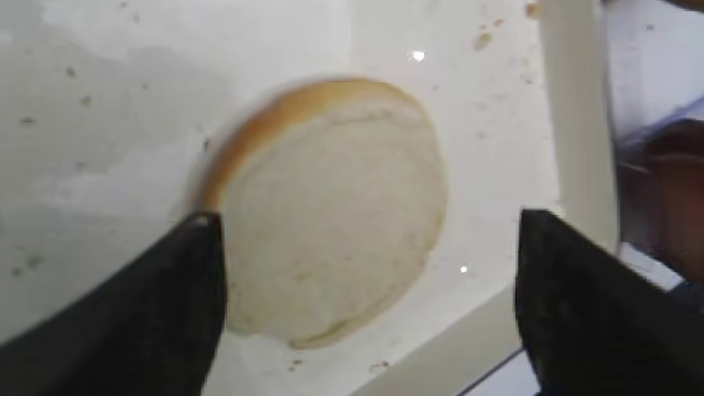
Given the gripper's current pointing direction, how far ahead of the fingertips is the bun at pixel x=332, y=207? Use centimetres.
9.0 centimetres
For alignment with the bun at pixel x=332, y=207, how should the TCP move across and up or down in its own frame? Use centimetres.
left: 1.3 centimetres, down: 4.2 centimetres
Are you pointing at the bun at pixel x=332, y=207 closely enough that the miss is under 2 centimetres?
no
